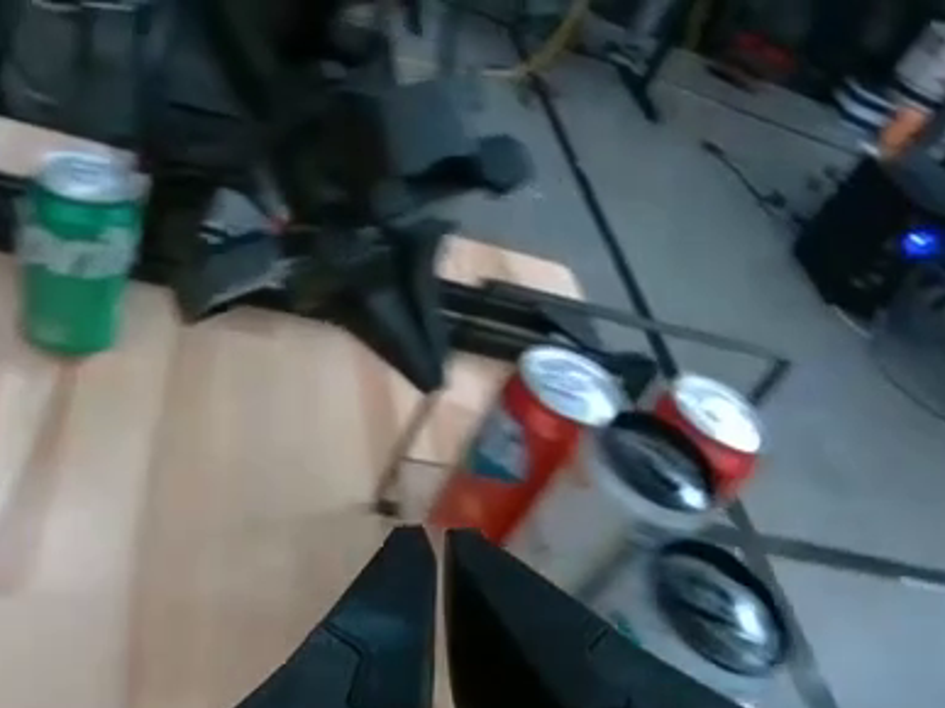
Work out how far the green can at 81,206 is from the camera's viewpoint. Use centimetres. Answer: 44.3 cm.
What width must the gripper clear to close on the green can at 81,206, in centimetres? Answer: 6.4 cm.
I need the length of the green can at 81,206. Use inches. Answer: 4.9 in.
